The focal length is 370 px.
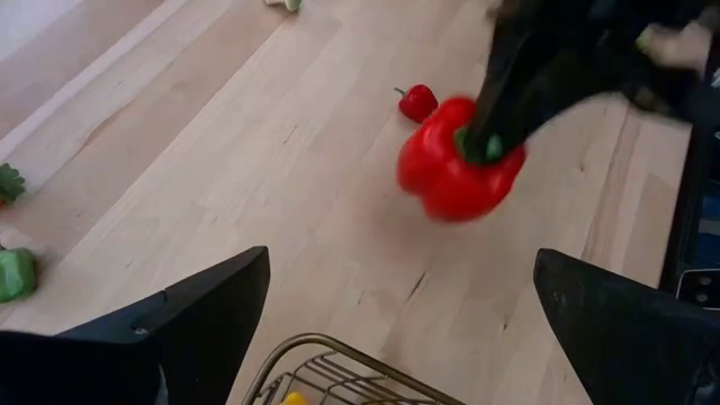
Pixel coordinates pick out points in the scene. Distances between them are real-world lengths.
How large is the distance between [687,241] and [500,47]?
14.51 inches

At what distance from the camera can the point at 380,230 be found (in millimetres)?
318

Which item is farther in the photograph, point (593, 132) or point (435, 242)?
point (593, 132)

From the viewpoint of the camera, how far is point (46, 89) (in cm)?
28.6

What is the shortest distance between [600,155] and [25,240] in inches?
20.92

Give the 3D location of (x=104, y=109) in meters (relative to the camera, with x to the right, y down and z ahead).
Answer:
(-0.210, -0.078, 0.292)

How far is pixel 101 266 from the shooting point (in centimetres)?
26.0

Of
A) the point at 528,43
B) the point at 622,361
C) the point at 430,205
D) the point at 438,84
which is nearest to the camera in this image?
the point at 622,361

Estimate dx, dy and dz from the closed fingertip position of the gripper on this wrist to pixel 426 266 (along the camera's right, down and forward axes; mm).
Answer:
(45, 33, 208)

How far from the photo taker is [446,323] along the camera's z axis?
307mm

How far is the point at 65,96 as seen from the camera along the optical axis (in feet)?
0.944

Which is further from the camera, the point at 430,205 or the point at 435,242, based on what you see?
the point at 435,242

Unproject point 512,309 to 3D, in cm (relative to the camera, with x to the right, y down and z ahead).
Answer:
(13.4, 9.3, 32.5)

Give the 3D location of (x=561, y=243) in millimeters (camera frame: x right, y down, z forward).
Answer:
(196, 37, 358)

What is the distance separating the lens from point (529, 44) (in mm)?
177

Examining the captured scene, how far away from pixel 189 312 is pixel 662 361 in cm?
8.9

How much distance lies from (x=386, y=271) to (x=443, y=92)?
7.76 inches

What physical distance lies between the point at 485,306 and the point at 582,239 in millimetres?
134

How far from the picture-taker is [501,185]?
0.225m

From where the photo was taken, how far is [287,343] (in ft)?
0.815

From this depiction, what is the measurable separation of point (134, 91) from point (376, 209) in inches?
8.92

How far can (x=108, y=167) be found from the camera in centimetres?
28.0

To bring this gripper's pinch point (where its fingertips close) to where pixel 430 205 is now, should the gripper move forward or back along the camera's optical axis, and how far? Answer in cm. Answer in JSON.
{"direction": "forward", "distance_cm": 13.8}

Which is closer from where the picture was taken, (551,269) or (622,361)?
(622,361)

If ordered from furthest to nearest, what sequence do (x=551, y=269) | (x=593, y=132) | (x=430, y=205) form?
(x=593, y=132)
(x=430, y=205)
(x=551, y=269)

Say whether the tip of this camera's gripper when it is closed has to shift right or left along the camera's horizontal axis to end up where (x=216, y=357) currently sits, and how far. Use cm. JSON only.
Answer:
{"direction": "left", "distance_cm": 4.4}

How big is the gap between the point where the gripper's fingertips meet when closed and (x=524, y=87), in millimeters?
136
